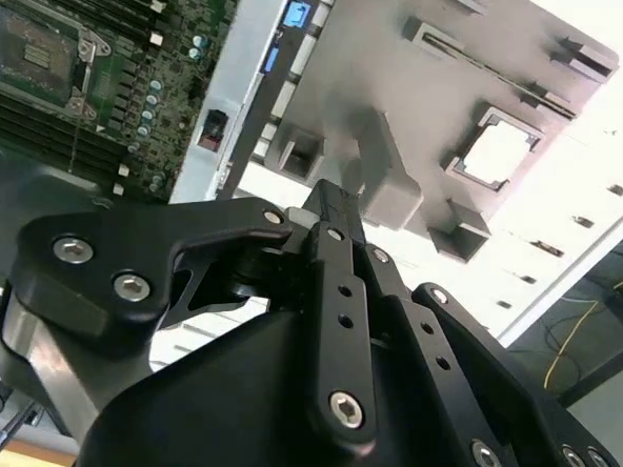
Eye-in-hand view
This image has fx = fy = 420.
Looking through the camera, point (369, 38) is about 31.5 cm away.
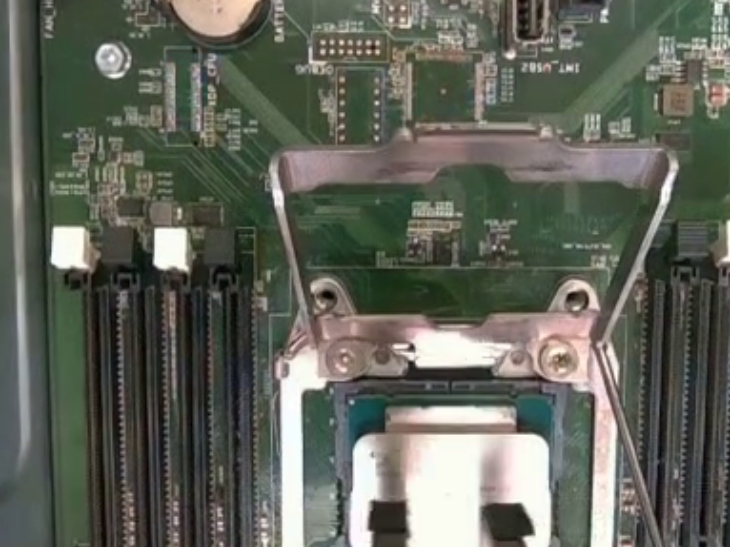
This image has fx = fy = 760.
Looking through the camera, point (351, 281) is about 17.0 cm away.
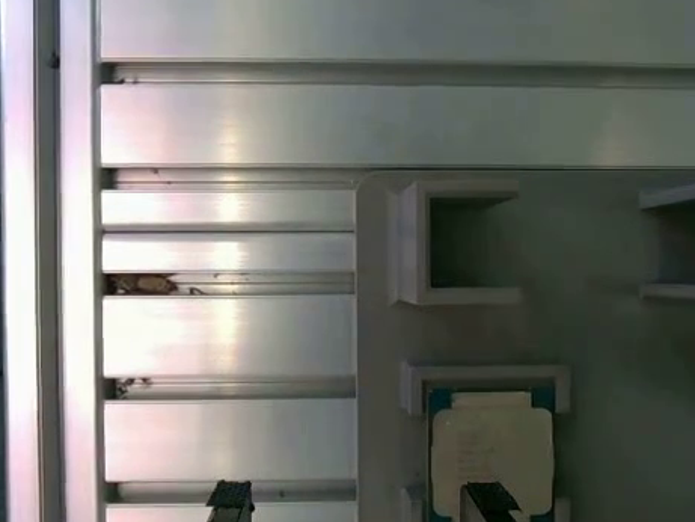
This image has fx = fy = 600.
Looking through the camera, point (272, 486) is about 22.7 cm away.
